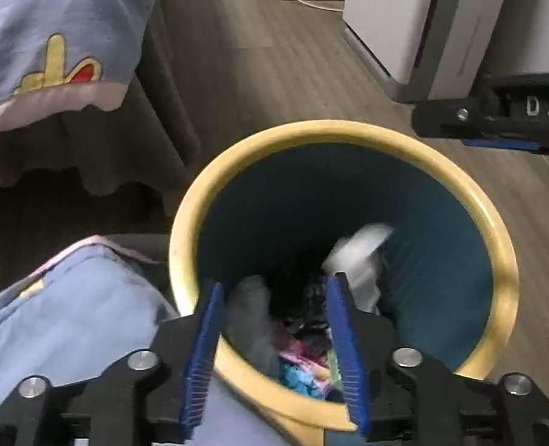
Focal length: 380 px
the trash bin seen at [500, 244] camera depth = 26 cm
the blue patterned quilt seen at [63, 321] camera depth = 23 cm
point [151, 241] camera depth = 39 cm
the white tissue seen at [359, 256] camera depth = 39 cm
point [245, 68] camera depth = 87 cm
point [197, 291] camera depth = 23 cm
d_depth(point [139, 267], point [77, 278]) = 7 cm
